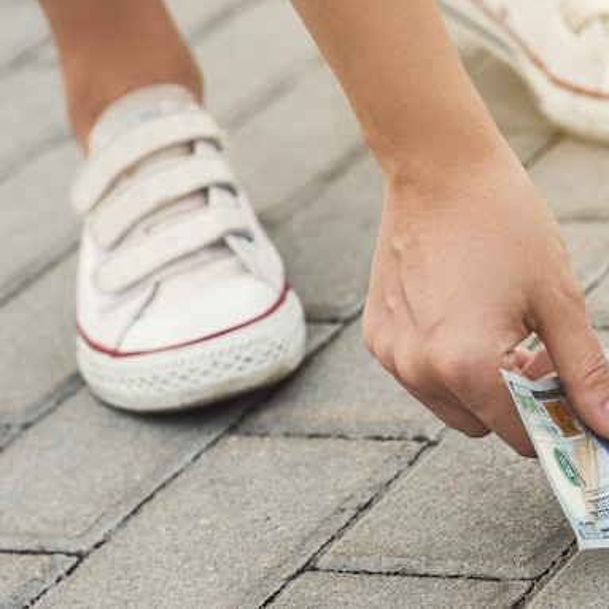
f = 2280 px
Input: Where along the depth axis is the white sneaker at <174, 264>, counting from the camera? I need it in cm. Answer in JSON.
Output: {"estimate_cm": 99.2}
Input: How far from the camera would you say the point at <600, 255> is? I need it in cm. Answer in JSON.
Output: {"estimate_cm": 100.9}
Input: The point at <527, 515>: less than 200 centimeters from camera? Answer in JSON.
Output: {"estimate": true}
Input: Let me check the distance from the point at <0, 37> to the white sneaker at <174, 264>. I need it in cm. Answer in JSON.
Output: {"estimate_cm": 52.2}
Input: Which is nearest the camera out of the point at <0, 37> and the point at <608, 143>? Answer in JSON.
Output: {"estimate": "point at <608, 143>"}
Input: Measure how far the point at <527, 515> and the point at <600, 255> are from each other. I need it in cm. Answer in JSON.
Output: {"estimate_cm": 20.2}
